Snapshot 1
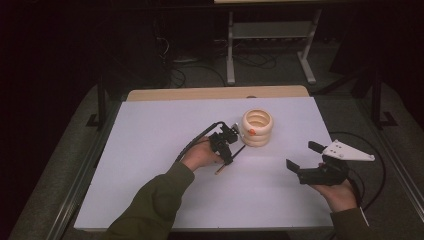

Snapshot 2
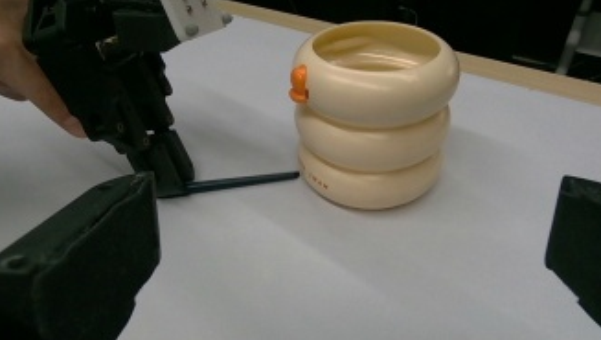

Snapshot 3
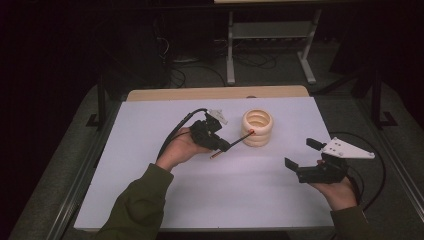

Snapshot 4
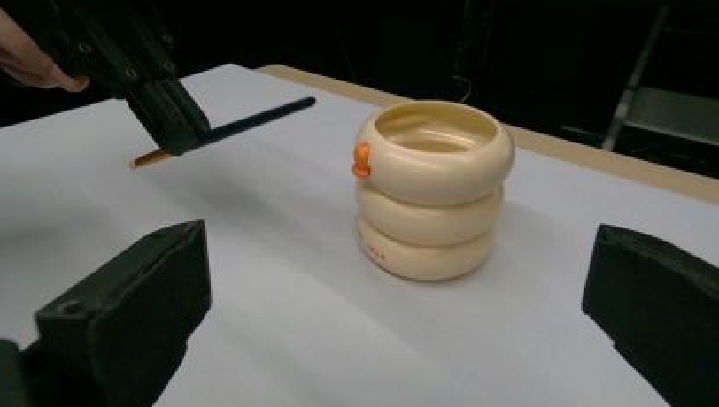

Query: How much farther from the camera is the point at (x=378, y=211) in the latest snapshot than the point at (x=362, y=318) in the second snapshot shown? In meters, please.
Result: 0.037 metres
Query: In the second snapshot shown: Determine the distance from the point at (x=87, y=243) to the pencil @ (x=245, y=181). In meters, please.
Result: ~0.232 metres
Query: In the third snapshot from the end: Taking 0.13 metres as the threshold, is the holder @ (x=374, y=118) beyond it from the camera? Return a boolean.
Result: true
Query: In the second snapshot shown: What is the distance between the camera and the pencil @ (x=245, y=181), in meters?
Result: ~0.295 metres
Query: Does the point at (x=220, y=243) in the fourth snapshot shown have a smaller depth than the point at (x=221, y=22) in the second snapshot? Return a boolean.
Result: false
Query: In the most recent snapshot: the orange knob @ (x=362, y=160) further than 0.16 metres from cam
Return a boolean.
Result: true
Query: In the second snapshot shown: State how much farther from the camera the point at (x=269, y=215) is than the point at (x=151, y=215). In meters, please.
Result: ~0.186 metres
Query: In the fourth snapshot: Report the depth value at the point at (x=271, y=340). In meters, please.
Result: ~0.234 metres
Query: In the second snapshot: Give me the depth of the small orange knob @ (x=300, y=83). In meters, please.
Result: ~0.227 metres
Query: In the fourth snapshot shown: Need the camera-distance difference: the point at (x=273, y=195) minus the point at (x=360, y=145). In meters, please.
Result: ~0.122 metres
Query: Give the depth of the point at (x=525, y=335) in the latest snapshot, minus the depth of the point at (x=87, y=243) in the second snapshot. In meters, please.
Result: 0.168 metres
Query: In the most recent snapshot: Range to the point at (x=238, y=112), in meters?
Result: ~0.518 metres
